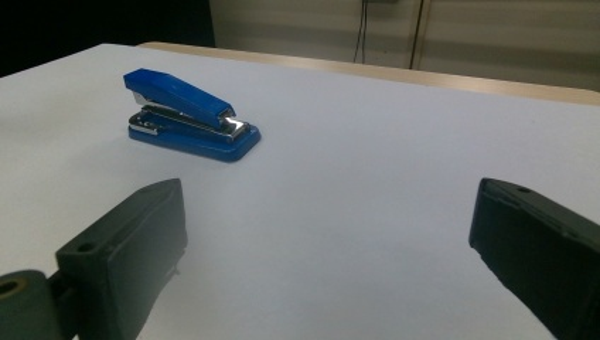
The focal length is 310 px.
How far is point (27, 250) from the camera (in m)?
0.20
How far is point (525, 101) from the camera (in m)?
0.32
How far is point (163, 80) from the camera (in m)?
0.28
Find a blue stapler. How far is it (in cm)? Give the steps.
Pixel: (184, 122)
Endpoints: (181, 149), (196, 89)
Size in the image = √((196 - 181)² + (149 - 89)²) = 62 px
True size ≈ 5.6 cm
Distance from the camera = focal length · true size / size in the image = 310 · 5.6 / 62 = 28.0 cm
